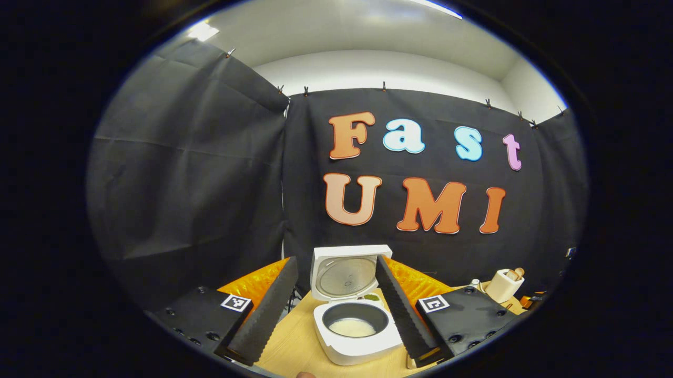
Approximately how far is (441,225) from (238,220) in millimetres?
1021

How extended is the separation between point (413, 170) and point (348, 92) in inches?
28.52

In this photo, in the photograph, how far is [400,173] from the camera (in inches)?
33.06

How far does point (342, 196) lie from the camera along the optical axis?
3.046 ft

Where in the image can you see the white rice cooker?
(357,343)

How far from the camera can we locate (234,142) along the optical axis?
0.665 m

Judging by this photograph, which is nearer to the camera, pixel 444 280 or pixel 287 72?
pixel 444 280

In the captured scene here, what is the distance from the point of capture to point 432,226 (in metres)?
0.766

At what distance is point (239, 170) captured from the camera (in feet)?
2.313

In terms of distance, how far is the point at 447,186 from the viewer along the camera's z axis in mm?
751

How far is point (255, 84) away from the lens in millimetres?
719

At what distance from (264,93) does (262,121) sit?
0.758 ft

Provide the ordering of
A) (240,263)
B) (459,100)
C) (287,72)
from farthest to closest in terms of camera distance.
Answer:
(287,72), (459,100), (240,263)

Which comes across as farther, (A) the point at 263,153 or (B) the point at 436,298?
(A) the point at 263,153

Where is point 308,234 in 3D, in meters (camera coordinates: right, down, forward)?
(-0.176, 0.317, 1.019)

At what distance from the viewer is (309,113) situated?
3.379 feet

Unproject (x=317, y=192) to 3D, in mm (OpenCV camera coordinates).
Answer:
(-111, 18, 1000)

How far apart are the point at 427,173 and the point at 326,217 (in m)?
0.631
